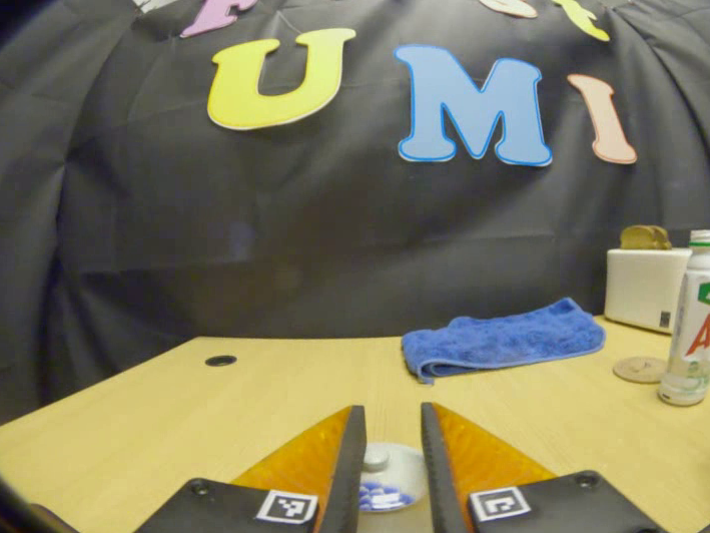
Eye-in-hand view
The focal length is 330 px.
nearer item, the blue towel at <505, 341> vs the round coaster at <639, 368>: the round coaster
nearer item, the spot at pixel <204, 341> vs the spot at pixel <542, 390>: the spot at pixel <542, 390>
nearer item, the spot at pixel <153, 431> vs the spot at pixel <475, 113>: the spot at pixel <153, 431>
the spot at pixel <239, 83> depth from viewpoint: 60.2 cm
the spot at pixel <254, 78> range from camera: 60.0 cm
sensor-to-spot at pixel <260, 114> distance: 60.0 cm
